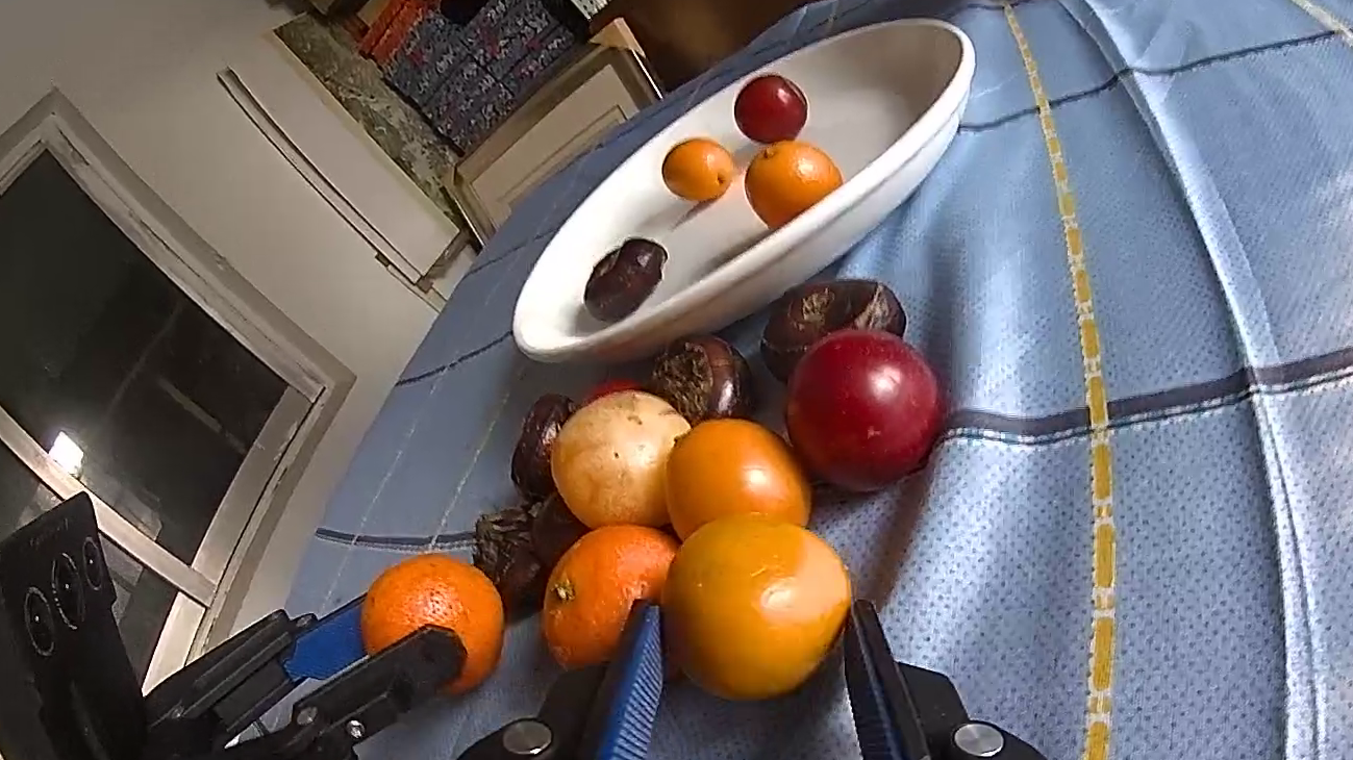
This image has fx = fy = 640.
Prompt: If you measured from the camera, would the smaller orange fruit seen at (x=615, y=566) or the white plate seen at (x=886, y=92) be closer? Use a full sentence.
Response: Between the smaller orange fruit seen at (x=615, y=566) and the white plate seen at (x=886, y=92), the one that comes first in depth is the smaller orange fruit.

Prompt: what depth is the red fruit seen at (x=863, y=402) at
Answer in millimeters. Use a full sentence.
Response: The z-distance from the camera to the red fruit seen at (x=863, y=402) is 144 mm.

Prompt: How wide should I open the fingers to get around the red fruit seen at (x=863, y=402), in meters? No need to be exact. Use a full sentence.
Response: In reality, the red fruit seen at (x=863, y=402) is 0.04 m wide.

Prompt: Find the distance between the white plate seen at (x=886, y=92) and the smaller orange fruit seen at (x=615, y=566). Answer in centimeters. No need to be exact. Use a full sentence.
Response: The straight-line distance between the white plate seen at (x=886, y=92) and the smaller orange fruit seen at (x=615, y=566) is 28 cm.

